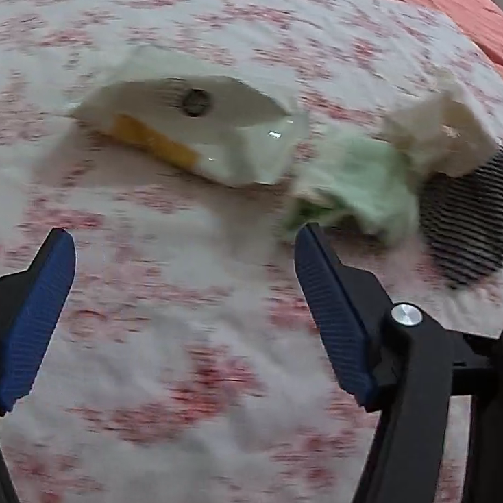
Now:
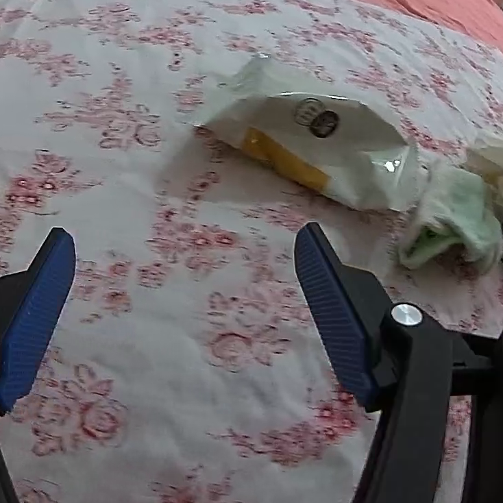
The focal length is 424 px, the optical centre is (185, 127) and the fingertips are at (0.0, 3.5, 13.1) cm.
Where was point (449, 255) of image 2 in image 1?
[346, 228]
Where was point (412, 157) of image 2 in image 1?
[300, 128]
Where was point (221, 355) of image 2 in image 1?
[75, 331]
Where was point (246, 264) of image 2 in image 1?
[109, 244]
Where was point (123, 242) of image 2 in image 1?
out of view
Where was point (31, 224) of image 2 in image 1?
out of view
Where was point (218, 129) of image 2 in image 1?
[87, 118]
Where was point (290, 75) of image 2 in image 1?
[168, 60]
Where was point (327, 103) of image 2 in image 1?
[193, 82]
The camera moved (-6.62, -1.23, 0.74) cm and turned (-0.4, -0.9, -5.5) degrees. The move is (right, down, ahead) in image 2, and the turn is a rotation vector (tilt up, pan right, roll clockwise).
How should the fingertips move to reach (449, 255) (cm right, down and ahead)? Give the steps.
Match in image 1: (346, 228)
Lens distortion: too large to triangulate
Estimated depth ≈ 20.5 cm
Right of the camera ≈ 15.4 cm
Down from the camera ≈ 7.5 cm
From the fingertips = (right, down, depth) - fingertips = (15.4, 7.5, 20.5) - (0.0, 3.5, 13.1) = (15.4, 4.0, 7.4) cm
Between the fingers? no
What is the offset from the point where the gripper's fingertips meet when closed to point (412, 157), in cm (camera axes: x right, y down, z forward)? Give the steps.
Match in image 1: (300, 128)
Lens distortion: too large to triangulate
Estimated depth ≈ 21.9 cm
Right of the camera ≈ 13.1 cm
Down from the camera ≈ 1.7 cm
From the fingertips = (right, down, depth) - fingertips = (13.1, 1.7, 21.9) - (0.0, 3.5, 13.1) = (13.1, -1.8, 8.8) cm
Between the fingers? no
